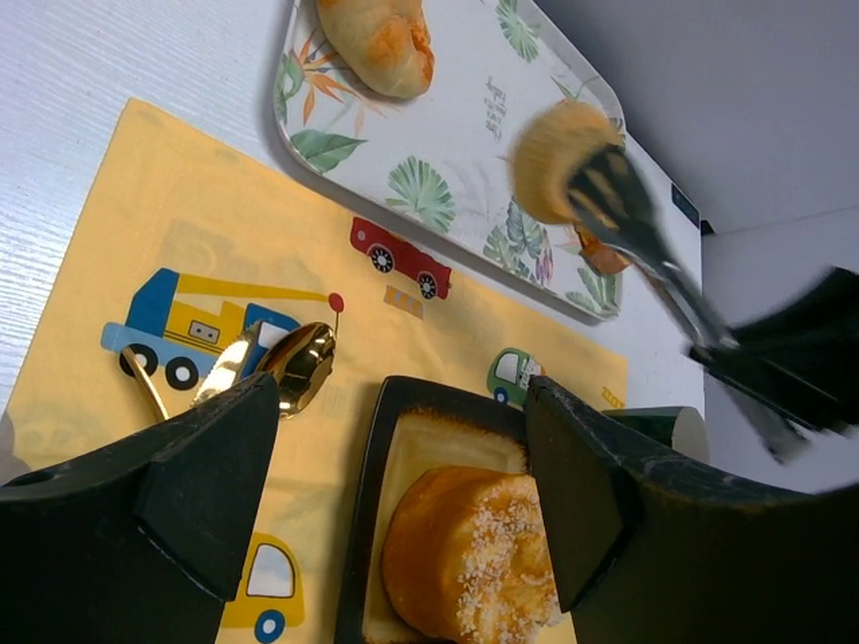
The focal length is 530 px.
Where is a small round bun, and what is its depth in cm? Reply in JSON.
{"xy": [556, 144], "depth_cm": 29.6}
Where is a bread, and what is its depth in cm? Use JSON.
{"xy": [380, 36], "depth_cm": 36.0}
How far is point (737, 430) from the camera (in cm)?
79.5
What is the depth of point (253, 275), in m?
0.323
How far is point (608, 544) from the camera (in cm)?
8.3
